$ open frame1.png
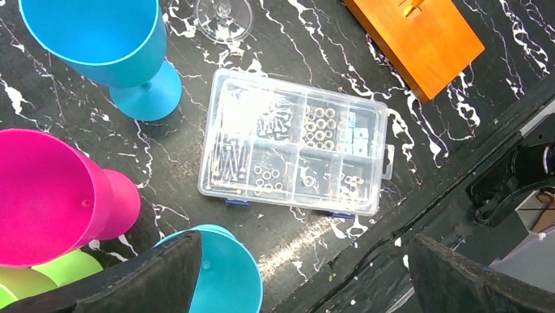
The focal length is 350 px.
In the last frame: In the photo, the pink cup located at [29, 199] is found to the left of the gripper.
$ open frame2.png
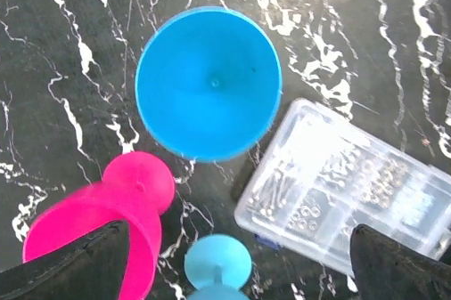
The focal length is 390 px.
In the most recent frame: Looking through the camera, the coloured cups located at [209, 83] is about 0.33 metres away.
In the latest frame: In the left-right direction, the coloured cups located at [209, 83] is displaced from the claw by 0.03 metres left.
